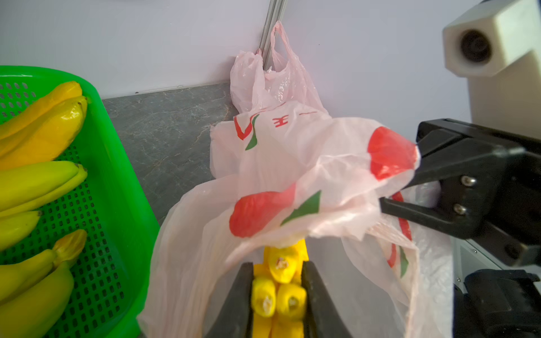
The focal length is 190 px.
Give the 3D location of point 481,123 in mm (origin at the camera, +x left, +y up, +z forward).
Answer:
(-148, 29, 134)

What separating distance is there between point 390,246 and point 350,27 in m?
0.593

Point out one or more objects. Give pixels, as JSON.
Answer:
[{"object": "plastic bag", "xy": [293, 164]}]

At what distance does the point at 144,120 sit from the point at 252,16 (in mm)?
446

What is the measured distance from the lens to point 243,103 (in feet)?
1.540

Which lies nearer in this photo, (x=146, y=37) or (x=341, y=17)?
(x=146, y=37)

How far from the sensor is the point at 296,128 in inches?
4.47

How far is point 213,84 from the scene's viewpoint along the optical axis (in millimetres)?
598

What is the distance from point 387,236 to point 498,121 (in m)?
0.102

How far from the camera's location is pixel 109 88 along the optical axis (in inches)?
16.96

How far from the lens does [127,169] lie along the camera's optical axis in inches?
8.74

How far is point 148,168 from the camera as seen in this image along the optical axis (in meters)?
0.341

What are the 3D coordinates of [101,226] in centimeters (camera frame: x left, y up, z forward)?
(23.6, -7.7, 26.0)

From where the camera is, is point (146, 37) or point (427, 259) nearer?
point (427, 259)

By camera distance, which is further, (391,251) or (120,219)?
(120,219)

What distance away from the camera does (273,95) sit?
1.902 feet

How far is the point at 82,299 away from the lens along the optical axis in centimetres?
20.9

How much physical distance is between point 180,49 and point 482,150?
598 millimetres
